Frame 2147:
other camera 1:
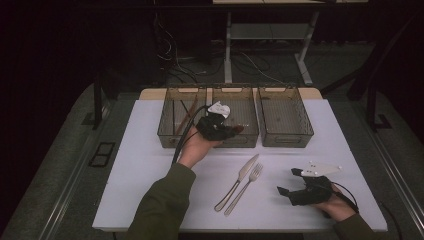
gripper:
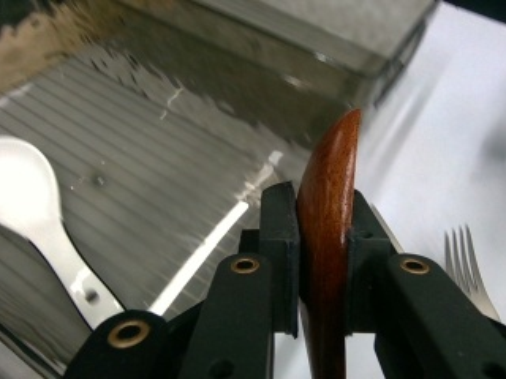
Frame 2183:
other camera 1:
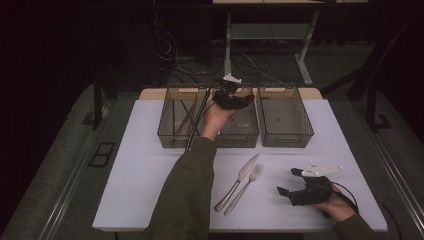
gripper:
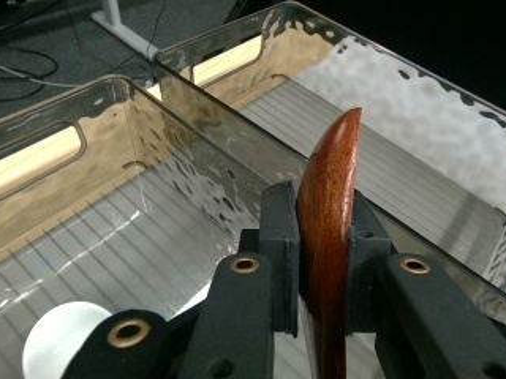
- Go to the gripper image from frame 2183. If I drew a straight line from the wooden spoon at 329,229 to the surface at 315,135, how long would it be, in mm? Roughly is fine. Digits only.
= 241
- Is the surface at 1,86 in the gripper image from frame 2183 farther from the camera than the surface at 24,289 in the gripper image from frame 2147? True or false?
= true
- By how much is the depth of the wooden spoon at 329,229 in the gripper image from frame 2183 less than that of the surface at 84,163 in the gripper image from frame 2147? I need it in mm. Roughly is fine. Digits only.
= 158
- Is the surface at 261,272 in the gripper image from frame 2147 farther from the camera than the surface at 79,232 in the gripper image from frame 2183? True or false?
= false
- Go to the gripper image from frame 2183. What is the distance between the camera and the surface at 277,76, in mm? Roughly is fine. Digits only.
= 352
